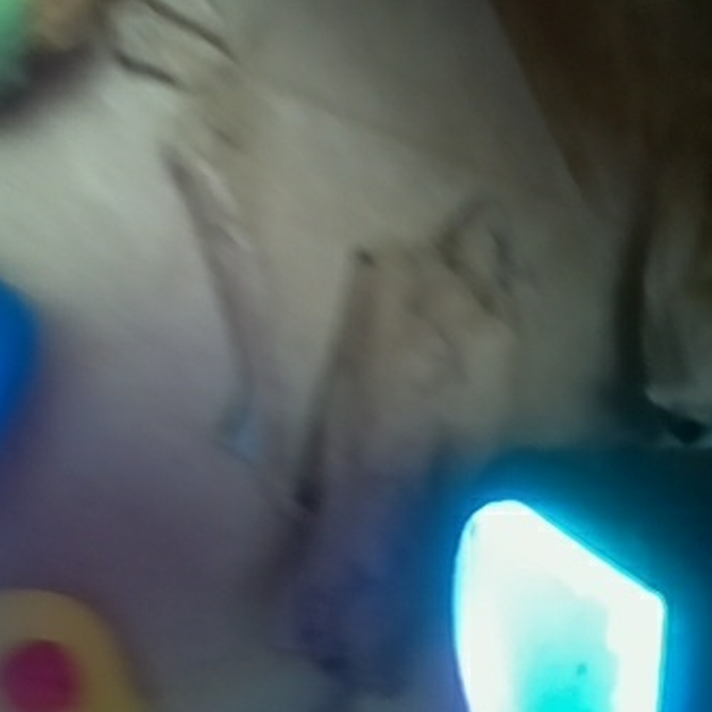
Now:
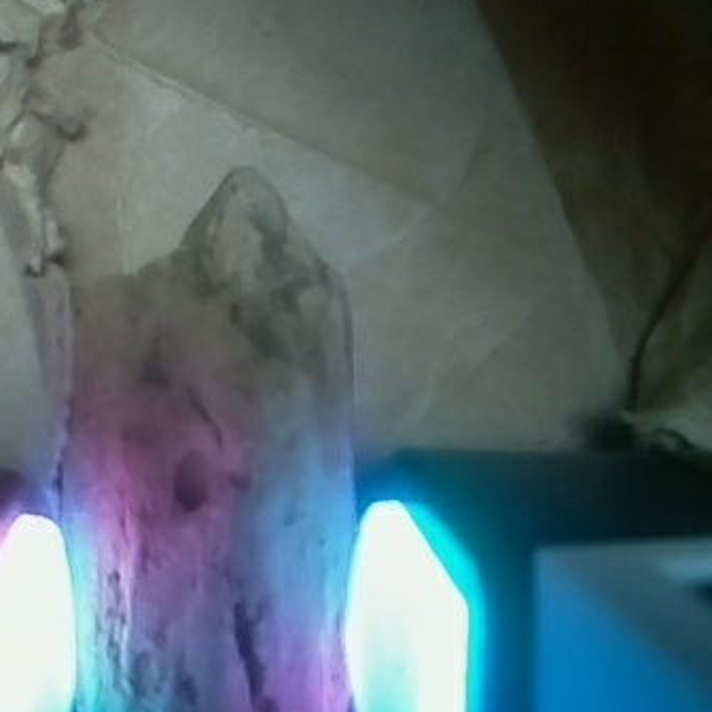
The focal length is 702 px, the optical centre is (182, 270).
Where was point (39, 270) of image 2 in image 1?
[216, 229]
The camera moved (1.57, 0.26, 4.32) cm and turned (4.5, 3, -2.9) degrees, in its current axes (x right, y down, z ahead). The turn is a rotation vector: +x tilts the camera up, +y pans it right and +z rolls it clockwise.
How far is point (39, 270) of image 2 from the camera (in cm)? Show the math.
Match in image 1: (216, 229)
Lens distortion: small
With the camera's turn undone = (216, 229) rotated by (-4.5, -3, 2.9) degrees = (180, 285)
Shift in x = 180 - 39 = 141 px
Pixels from centre = 180 - 182 = -2 px
Depth = (focal length * move right - pixels from centre * move ahead) / shift = (702 * 1.57 - (-2) * 4.32) / 141 = (1102.14 - (-8.64)) / 141 = 1110.78 / 141 = 7.9 cm
